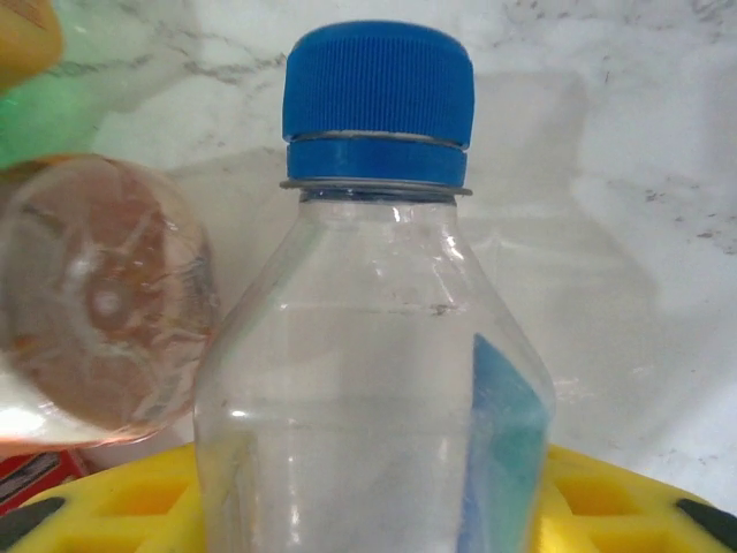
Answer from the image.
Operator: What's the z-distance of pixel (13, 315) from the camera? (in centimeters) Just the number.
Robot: 6.6
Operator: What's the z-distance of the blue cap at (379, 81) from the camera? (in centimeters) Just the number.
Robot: 6.3
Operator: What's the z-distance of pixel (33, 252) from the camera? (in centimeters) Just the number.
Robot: 7.1
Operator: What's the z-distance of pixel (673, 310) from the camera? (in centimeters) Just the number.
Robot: 11.0
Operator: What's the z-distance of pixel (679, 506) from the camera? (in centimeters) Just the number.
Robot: 6.2
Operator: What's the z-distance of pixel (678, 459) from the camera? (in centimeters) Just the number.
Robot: 11.5
